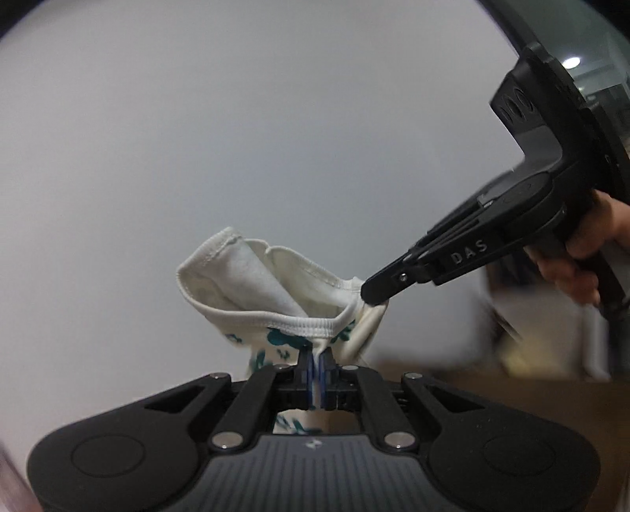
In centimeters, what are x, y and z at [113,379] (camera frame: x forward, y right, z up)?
(57.3, -49.7, -23.1)

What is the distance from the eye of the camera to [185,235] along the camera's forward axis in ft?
2.21

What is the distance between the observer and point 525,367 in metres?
0.66

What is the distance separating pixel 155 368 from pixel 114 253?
0.30 metres

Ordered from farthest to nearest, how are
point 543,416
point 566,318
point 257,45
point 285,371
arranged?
point 257,45 > point 566,318 > point 543,416 > point 285,371

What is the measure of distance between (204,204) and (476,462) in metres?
0.77

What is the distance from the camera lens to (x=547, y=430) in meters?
0.05

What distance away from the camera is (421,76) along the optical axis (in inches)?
39.84

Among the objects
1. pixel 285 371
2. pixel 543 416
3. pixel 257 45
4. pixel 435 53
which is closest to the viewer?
pixel 285 371

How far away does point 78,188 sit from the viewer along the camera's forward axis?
1.787 feet

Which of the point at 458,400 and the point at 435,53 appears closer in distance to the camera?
the point at 458,400

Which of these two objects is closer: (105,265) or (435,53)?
(105,265)

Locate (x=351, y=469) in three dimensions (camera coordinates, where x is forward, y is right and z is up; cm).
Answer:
(5.1, 0.7, -3.7)

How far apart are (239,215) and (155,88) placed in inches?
19.71

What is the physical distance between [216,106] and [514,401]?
99.9 centimetres

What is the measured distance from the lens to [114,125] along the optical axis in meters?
0.58

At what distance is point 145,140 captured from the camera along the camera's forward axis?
2.054 ft

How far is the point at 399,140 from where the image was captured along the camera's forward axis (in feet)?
3.32

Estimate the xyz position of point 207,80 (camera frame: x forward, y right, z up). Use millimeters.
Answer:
(702, -333, 630)

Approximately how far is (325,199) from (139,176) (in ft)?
1.76

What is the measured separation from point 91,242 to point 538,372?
3.246 feet

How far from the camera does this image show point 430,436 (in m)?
0.07

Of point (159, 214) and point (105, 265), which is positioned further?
point (159, 214)
